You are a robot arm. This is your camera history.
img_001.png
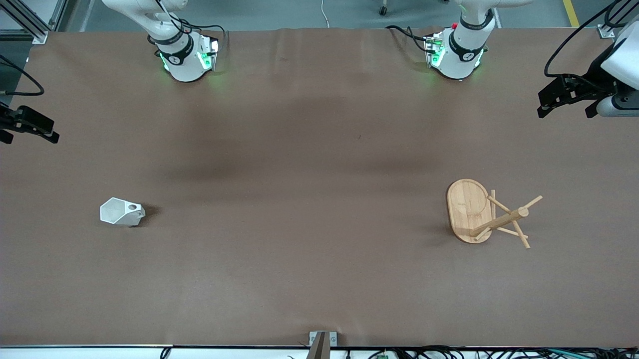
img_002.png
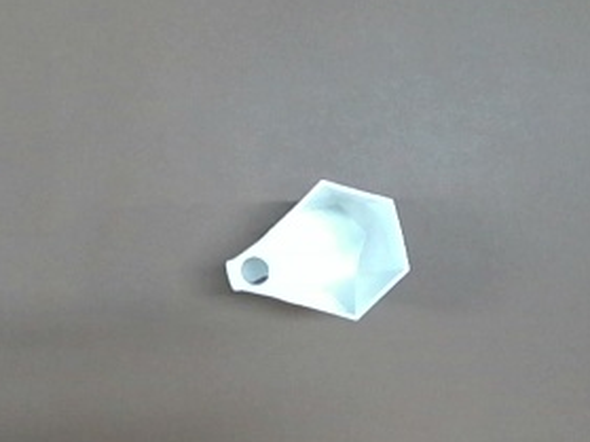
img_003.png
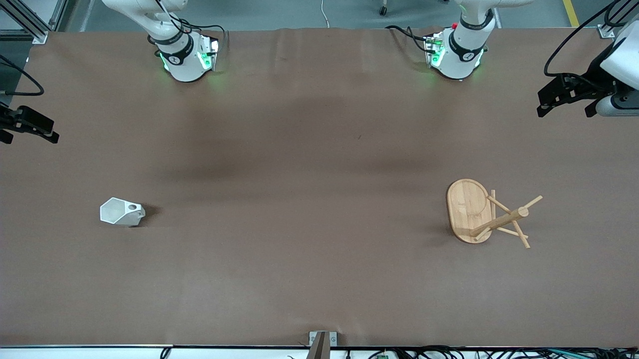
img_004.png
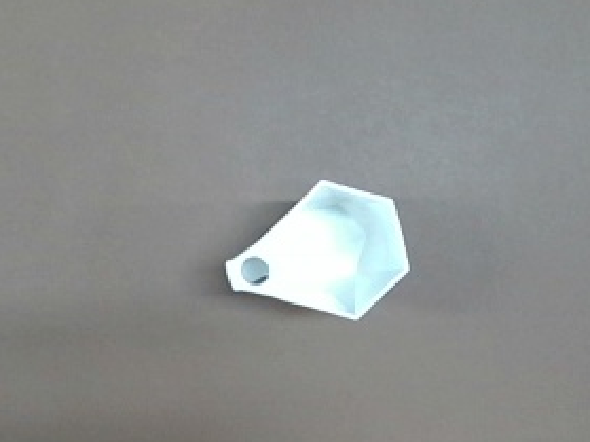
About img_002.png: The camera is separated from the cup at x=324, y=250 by 54.6cm.
